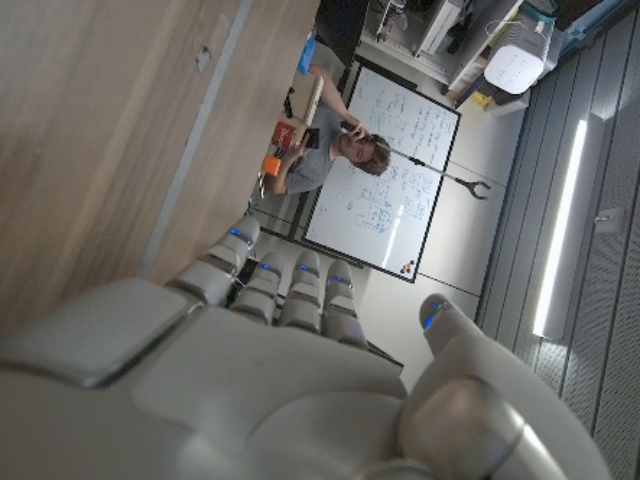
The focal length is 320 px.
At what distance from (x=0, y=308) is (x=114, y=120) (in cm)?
8.5

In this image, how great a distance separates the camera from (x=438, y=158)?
2219 millimetres

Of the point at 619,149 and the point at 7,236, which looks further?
the point at 619,149

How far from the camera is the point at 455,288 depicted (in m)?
2.393

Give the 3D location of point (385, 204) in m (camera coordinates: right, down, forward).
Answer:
(0.450, -0.221, 2.134)

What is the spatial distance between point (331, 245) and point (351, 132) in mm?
681

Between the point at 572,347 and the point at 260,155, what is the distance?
1840mm

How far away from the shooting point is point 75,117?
0.476 ft

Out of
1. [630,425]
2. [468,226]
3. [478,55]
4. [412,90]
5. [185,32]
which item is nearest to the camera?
[185,32]

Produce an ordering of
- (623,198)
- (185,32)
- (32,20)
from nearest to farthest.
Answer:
1. (32,20)
2. (185,32)
3. (623,198)

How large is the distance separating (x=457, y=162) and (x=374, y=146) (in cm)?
116.0

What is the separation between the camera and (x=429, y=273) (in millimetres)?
2390

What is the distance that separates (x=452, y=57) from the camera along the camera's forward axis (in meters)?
2.373

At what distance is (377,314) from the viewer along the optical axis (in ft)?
7.670

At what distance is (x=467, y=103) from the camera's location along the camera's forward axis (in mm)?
2550

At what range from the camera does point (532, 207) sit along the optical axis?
2.135 metres

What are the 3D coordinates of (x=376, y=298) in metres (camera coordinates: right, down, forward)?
(0.432, 0.407, 2.347)

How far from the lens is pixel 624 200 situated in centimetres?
145.4

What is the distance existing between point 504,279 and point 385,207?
3.384ft

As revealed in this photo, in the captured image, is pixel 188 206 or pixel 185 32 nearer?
pixel 185 32

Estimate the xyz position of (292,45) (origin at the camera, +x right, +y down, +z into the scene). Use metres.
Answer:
(-0.034, -0.250, 0.467)

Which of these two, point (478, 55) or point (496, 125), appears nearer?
point (478, 55)

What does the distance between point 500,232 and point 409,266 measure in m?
0.918
